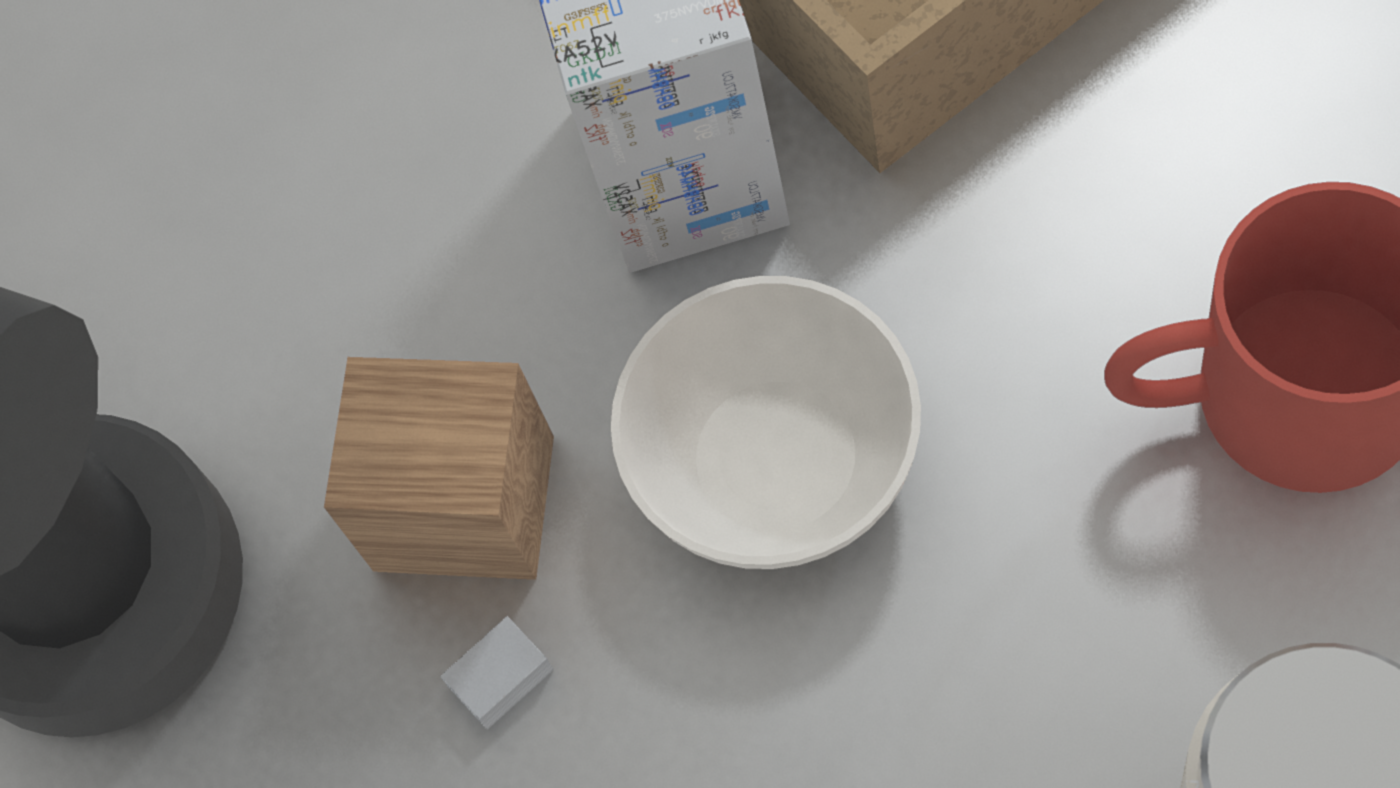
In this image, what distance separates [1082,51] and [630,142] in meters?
0.203

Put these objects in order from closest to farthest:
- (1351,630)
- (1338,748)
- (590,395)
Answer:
(1338,748)
(1351,630)
(590,395)

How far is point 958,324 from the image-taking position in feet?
3.035

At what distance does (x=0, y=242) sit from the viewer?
0.991 m

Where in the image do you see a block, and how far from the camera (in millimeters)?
(497, 672), 880 millimeters

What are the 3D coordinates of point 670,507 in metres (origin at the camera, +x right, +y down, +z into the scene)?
(-0.011, 0.040, 0.891)

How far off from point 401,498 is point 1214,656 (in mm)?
285

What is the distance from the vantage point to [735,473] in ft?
2.983

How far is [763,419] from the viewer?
0.916 m

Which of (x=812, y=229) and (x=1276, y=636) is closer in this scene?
(x=1276, y=636)

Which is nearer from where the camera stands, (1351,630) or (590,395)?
(1351,630)

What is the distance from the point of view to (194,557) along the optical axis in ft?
2.919

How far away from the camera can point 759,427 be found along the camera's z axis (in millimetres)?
915

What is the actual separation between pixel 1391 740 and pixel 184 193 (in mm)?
522

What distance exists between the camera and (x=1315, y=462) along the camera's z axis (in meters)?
0.857

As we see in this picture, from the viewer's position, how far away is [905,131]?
0.940 m

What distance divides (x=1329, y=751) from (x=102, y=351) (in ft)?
1.641

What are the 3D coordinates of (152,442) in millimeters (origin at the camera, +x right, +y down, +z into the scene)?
(-199, 18, 909)
